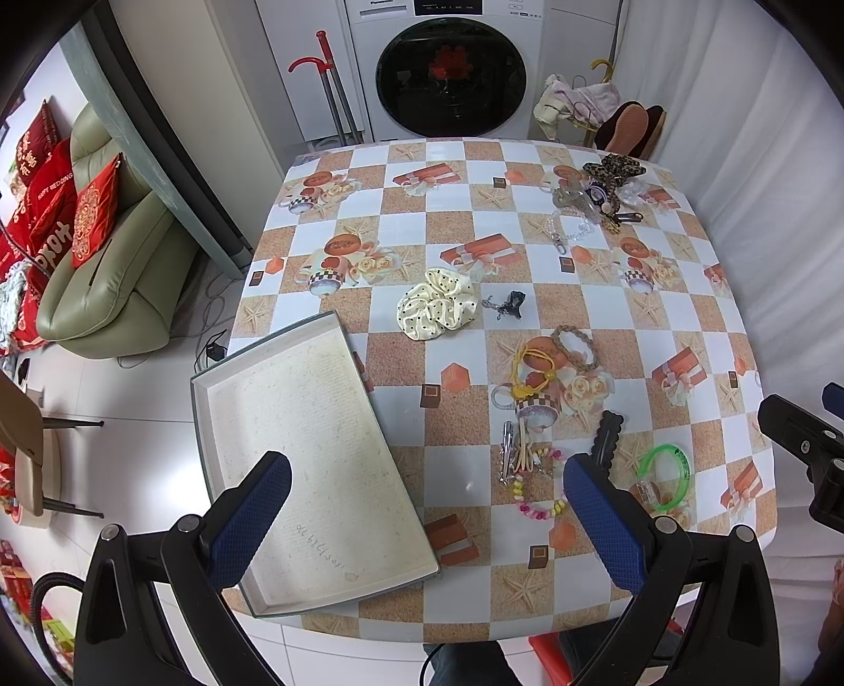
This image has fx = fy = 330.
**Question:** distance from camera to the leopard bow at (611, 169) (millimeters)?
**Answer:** 429 millimeters.

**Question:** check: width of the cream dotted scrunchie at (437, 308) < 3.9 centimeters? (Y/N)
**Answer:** N.

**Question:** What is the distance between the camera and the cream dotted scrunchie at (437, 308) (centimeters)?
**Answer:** 35.9 centimeters.

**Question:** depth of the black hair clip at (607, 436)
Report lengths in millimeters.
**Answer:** 307 millimeters.

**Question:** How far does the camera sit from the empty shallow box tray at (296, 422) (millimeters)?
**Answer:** 335 millimeters.

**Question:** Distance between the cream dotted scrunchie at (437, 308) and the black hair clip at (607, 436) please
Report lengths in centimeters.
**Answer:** 23.6 centimeters.

